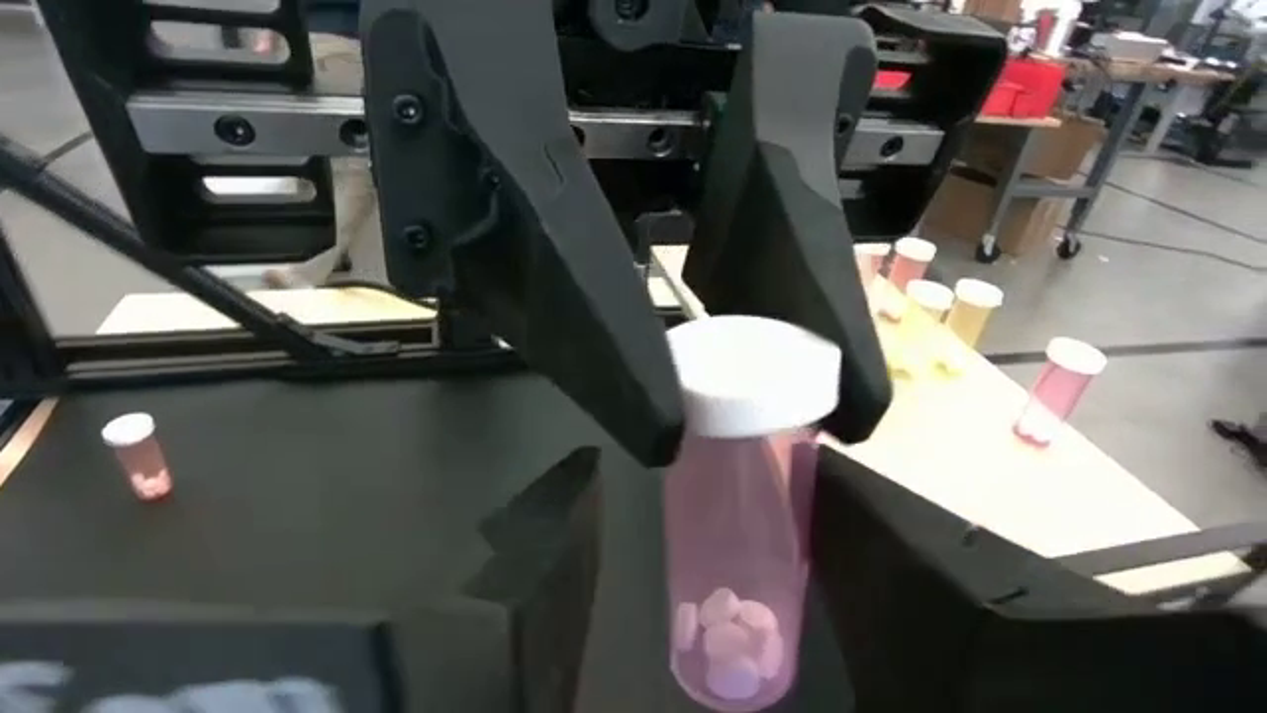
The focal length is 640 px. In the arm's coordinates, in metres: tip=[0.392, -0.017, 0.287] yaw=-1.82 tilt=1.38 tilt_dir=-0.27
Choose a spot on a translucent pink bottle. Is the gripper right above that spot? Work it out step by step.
Translucent pink bottle: at (743, 525)
Spot straight below the gripper: (698, 468)
Error right in the image ≈ 0.004 m
Error up in the image ≈ -0.017 m
Image right, in the arm's axes = (cos(yaw), sin(yaw)) = (cos(-1.82), sin(-1.82)) = (-0.247, -0.969)
Image up, in the arm's axes = (-sin(yaw), cos(yaw)) = (0.969, -0.247)
Move = error right · image right + error up · image up = 0.004 · (-0.247, -0.969) + (-0.017) · (0.969, -0.247) = (-0.017, 0.000) m
New position = tip + move = (0.392, -0.017) + (-0.017, 0.000) = (0.375, -0.017) m
Length of the move = √((-0.017)² + 0.000²) = 0.017 m
Lined up (within 0.02 m)? 0.017 < 0.02, so yes
